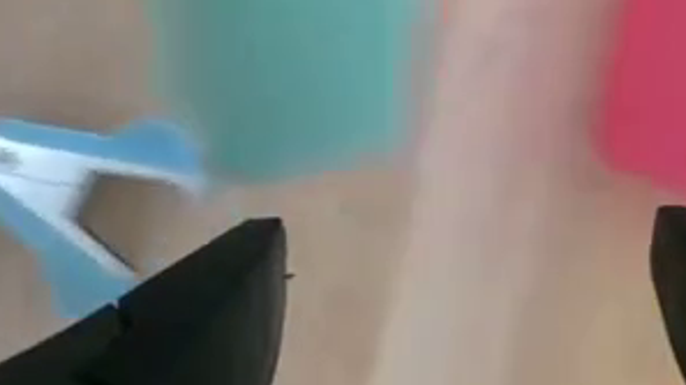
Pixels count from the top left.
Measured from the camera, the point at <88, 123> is 7.8 inches away.
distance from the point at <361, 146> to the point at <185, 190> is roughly 2.3 inches
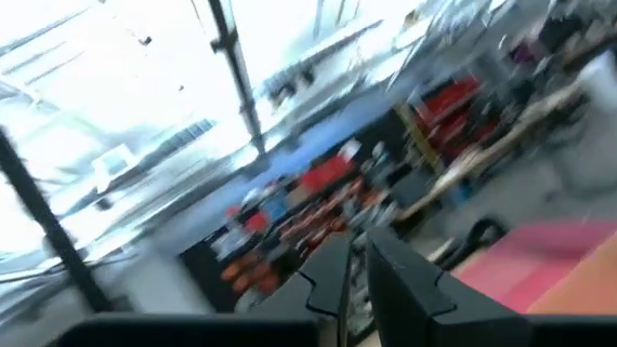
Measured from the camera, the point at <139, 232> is 143.3 inches away.
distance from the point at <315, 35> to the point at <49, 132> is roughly 97.5 inches
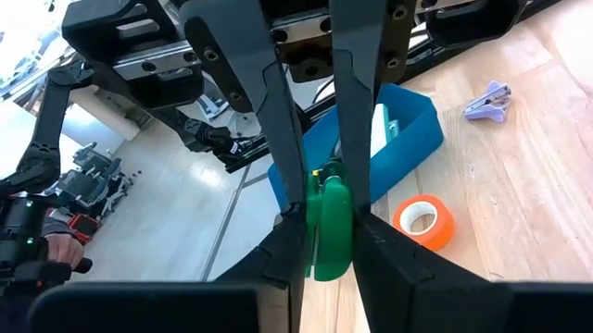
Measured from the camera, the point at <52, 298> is 1.4 inches away.
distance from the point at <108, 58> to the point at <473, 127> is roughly 16.1 inches
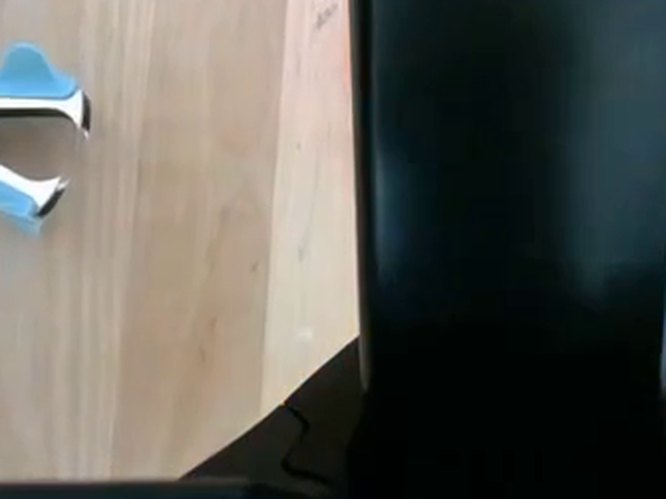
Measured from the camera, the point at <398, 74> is 2.4 inches away.
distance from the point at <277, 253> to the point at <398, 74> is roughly 7.3 inches
